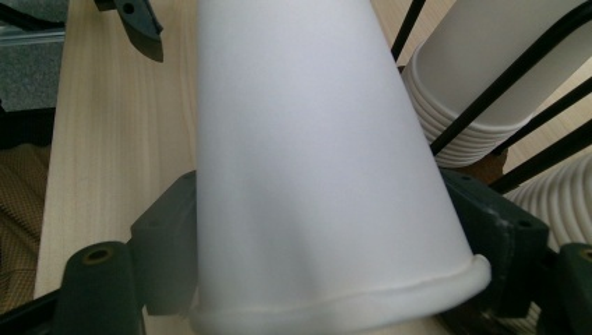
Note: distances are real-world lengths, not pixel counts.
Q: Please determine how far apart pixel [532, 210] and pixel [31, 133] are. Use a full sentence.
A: distance from pixel [532, 210] to pixel [31, 133] is roughly 447 millimeters
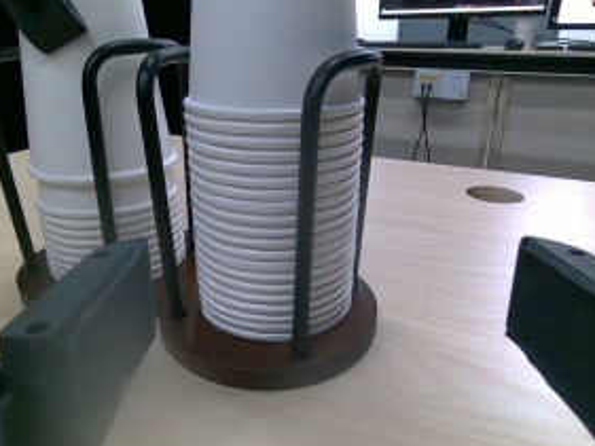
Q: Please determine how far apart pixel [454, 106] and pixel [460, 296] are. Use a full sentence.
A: distance from pixel [454, 106] to pixel [460, 296] is roughly 1459 millimeters
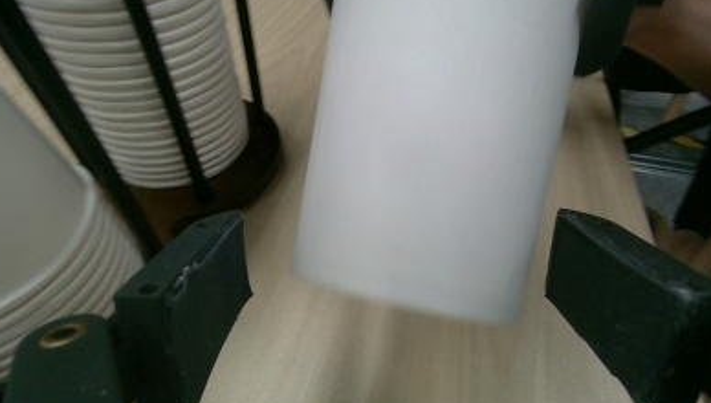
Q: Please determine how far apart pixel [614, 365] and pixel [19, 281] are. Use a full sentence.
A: distance from pixel [614, 365] to pixel [19, 281] is roughly 147 millimeters
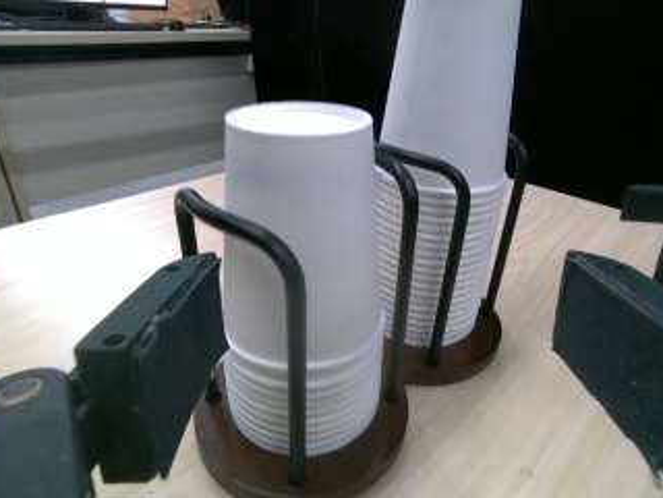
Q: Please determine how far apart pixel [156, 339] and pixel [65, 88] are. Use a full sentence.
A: distance from pixel [156, 339] to pixel [65, 88] is roughly 1657 millimeters
